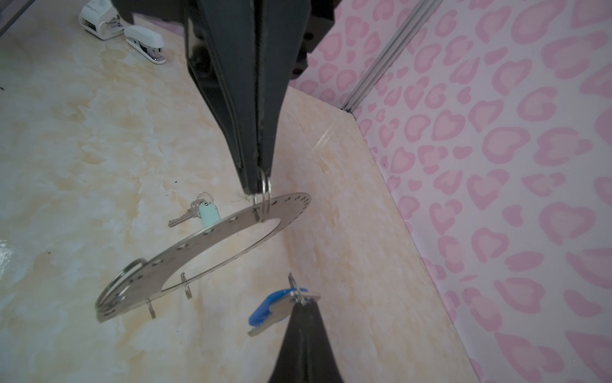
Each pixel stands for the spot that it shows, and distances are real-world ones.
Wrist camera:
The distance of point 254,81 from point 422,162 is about 57.9 centimeters.
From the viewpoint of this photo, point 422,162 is 56.0 centimeters away.
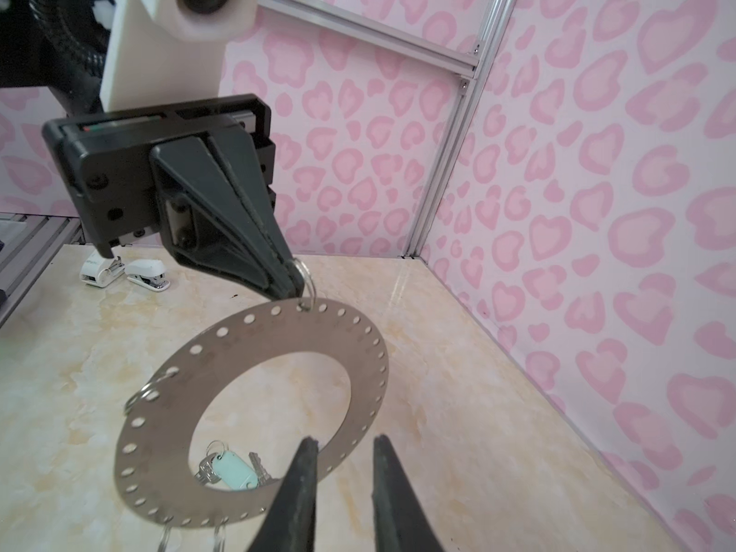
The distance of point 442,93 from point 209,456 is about 72.2 centimeters.
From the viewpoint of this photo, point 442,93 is 67.3 centimeters away.
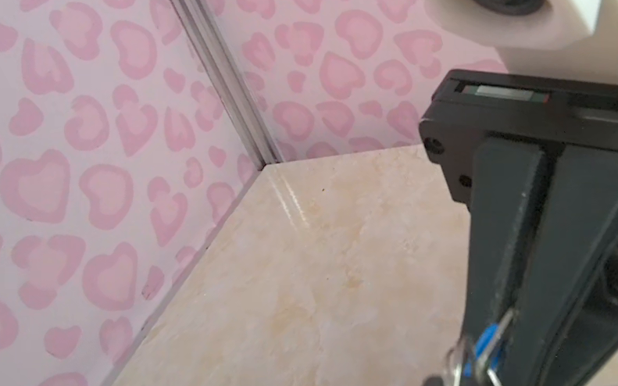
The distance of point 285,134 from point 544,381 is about 80.5 centimeters.
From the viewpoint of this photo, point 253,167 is 93.0 centimeters away.
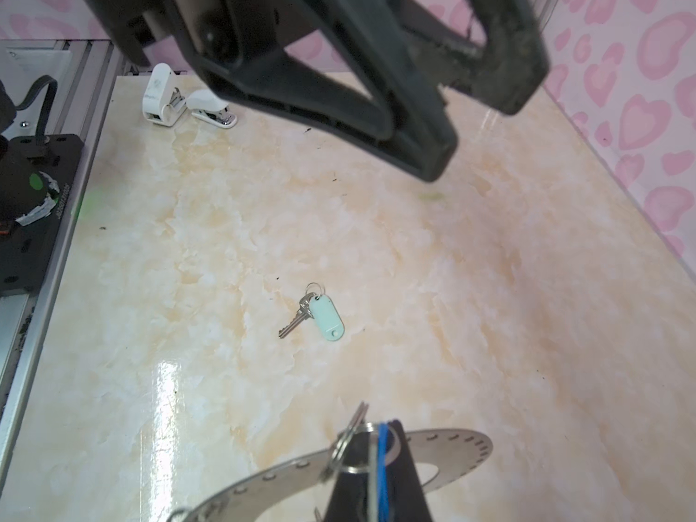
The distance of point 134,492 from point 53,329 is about 15.9 centimeters.
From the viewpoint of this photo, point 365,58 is 5.9 centimeters away.
